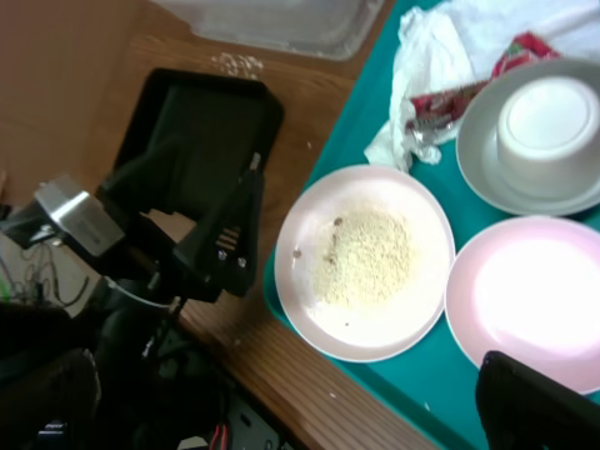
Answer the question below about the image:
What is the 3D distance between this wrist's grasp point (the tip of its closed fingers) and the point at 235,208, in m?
0.183

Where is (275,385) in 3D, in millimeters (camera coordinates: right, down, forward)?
(-27, 173, 435)

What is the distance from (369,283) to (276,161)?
0.643ft

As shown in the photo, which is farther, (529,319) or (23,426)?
(529,319)

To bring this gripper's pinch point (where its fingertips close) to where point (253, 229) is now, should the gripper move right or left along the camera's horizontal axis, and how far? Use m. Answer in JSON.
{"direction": "left", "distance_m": 0.030}

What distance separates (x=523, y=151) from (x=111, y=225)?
0.874 feet

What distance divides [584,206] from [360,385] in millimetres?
227

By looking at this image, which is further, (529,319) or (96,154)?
(96,154)

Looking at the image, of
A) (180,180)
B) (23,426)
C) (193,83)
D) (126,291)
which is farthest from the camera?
(193,83)

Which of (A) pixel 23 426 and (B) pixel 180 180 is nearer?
(A) pixel 23 426

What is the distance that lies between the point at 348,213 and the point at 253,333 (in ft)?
0.584

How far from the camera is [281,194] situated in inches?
18.92

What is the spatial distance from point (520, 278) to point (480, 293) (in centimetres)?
3.2

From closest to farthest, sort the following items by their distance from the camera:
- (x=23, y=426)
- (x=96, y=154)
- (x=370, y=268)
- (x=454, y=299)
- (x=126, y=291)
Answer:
(x=23, y=426)
(x=126, y=291)
(x=454, y=299)
(x=370, y=268)
(x=96, y=154)

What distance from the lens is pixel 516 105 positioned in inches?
10.72

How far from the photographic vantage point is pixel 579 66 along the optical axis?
0.293 m

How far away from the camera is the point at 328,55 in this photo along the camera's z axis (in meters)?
0.477

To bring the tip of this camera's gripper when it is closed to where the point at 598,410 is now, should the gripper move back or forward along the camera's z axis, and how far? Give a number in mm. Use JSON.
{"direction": "back", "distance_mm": 27}

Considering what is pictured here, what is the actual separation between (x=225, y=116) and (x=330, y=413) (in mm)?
397

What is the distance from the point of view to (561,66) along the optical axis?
301 millimetres

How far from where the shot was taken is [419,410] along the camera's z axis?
0.347 meters

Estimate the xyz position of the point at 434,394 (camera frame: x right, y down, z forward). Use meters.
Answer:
(0.113, 0.143, 0.345)

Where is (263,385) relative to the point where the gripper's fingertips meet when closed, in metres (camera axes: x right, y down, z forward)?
(-0.037, 0.142, 0.349)

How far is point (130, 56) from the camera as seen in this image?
746mm

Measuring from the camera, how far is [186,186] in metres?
0.577

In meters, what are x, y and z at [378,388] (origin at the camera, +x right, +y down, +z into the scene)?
(0.069, 0.145, 0.362)

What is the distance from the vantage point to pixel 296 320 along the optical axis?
0.413 m
